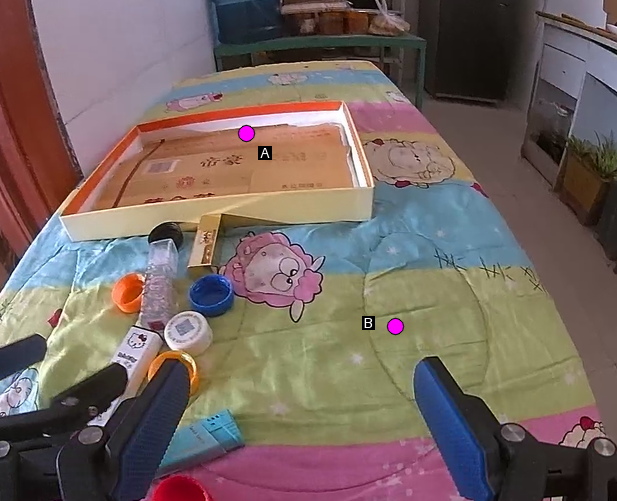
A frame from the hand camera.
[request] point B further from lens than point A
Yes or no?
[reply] no
